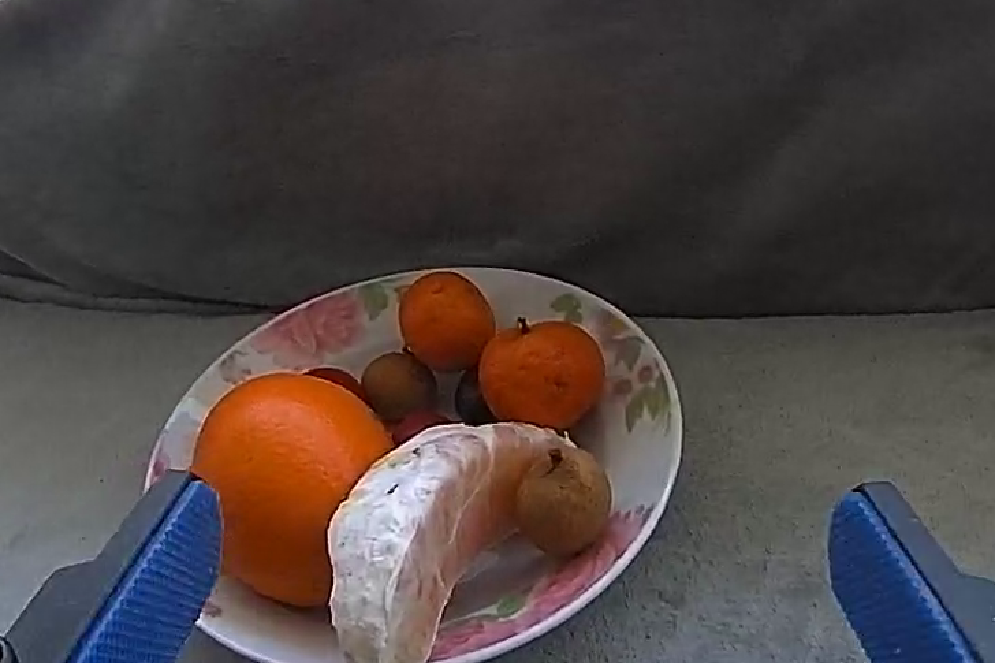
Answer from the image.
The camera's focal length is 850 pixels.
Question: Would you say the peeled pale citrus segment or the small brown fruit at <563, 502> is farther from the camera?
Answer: the small brown fruit

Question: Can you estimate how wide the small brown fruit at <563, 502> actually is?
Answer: approx. 1.1 inches

